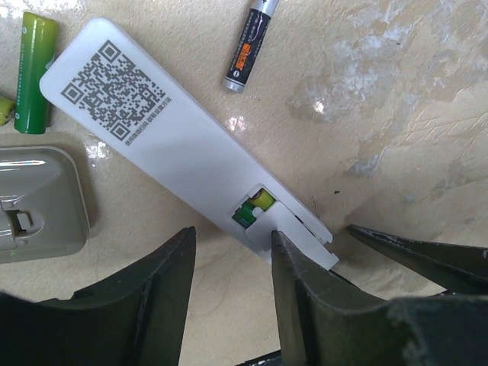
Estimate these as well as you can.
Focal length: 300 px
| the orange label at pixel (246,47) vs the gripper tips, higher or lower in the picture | higher |
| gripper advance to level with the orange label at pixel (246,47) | 0.043 meters |
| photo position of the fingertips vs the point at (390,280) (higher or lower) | higher |
